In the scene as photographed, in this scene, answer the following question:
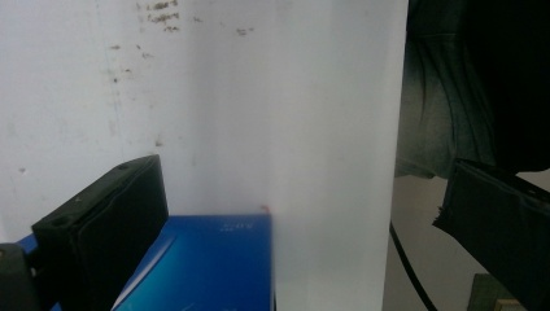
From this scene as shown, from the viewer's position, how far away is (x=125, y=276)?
0.236 feet

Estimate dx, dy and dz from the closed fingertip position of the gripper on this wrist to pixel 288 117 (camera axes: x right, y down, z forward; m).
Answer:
(0.004, -0.048, 0.184)

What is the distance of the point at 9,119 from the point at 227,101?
23.0 centimetres

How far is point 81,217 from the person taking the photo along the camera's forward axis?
0.06 meters

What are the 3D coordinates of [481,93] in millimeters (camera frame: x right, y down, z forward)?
(269, -81, 363)

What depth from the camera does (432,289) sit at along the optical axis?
3.700ft

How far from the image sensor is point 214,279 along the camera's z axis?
0.21 metres

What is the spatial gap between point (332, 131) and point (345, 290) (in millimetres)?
203

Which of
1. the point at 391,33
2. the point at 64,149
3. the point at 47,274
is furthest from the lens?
the point at 64,149

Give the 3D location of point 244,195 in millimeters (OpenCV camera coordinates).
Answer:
(-35, 44, 318)

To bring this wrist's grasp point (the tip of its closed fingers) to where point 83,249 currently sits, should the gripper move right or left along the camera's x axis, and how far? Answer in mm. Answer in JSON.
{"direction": "left", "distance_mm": 49}

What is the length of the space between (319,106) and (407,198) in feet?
2.84

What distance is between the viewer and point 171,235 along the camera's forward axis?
0.28 meters

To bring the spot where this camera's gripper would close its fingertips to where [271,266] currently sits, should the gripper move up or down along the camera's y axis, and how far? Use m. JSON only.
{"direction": "down", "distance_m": 0.085}

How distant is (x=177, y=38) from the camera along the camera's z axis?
276 millimetres

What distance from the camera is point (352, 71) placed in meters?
0.29

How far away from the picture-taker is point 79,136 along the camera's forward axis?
0.982 feet

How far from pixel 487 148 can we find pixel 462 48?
0.14m

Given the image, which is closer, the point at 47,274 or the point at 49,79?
the point at 47,274

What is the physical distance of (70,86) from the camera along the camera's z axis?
0.939 ft

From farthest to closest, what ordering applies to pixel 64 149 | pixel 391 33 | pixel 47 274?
pixel 64 149 → pixel 391 33 → pixel 47 274

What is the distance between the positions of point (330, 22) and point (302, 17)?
27 millimetres

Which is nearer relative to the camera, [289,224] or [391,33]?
[391,33]

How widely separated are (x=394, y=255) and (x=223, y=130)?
1.03 metres

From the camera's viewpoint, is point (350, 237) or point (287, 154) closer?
point (287, 154)

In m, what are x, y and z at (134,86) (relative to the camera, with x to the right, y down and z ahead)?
(-0.145, -0.071, 0.287)

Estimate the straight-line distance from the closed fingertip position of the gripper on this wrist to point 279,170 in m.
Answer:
0.20
